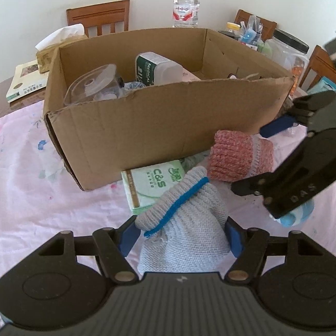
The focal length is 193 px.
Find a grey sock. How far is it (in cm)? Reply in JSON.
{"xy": [184, 232], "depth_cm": 12.1}
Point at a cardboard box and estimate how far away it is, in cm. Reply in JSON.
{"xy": [158, 124], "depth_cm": 16.3}
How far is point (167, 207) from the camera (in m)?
0.13
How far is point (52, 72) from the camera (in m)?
0.15
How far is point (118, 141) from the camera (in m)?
0.16
